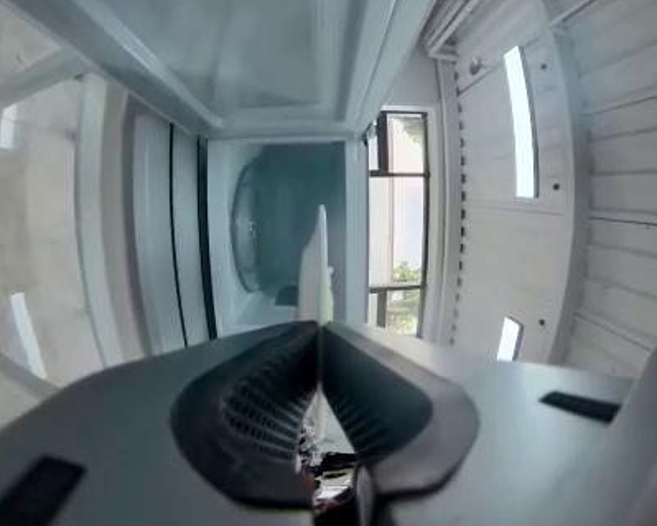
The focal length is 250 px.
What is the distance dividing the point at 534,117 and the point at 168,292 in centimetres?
215.2

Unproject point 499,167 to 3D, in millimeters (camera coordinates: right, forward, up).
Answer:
(1795, 2164, 898)

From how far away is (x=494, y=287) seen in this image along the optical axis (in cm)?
252.1

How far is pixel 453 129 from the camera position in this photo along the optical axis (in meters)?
2.704

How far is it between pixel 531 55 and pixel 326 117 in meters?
2.564

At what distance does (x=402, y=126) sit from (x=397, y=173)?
67.3 centimetres

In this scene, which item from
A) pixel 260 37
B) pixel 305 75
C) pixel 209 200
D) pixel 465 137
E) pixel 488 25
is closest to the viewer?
pixel 260 37

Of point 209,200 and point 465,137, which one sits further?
point 465,137

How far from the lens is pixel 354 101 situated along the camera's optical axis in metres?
0.187

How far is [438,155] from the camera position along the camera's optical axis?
292.4 cm

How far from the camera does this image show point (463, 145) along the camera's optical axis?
2.726 m

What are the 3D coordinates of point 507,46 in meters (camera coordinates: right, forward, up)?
(1.788, 1.500, 1.921)

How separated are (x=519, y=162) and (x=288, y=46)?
204.2 cm

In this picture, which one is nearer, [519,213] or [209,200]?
[209,200]

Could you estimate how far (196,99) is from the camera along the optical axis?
18.8cm

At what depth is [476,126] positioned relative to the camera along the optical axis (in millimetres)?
2372

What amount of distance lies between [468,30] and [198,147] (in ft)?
11.552

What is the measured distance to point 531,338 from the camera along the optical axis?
6.496 feet

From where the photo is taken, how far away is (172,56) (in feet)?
0.392

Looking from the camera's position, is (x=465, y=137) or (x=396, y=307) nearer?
(x=465, y=137)

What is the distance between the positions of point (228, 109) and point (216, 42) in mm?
112

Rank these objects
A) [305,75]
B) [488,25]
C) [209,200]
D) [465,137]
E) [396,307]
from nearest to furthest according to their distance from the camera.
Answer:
[305,75], [209,200], [488,25], [465,137], [396,307]

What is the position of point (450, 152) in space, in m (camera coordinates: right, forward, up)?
(1.588, 2.787, 1.343)
